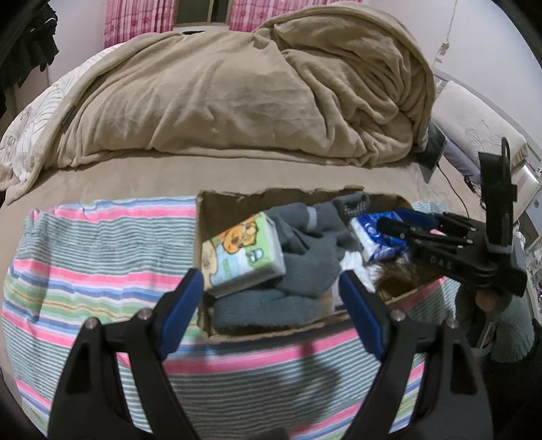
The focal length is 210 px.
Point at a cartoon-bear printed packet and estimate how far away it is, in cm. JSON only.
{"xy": [243, 257], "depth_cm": 13.9}
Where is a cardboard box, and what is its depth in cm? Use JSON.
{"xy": [221, 211], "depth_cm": 19.5}
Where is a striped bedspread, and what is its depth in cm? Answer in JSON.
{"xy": [104, 260], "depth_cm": 18.3}
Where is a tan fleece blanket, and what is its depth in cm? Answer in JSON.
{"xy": [335, 83], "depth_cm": 33.4}
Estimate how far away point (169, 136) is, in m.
0.31
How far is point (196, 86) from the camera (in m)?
0.28
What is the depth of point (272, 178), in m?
0.35
